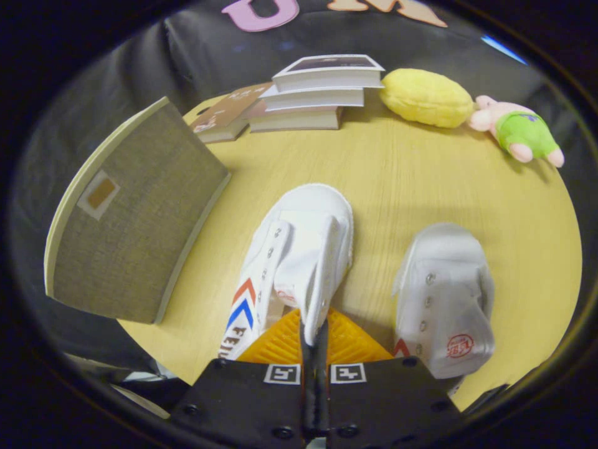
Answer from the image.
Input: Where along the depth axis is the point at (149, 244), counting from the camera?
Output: 19.4 cm
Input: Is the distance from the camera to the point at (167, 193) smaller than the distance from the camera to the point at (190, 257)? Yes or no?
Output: Yes
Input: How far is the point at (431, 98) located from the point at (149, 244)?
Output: 43.6 cm
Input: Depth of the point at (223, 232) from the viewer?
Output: 25.0 cm
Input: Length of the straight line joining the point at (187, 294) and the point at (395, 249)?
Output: 25.2 cm
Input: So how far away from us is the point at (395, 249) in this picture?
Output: 18.5 cm
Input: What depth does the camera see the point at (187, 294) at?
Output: 21.9 cm
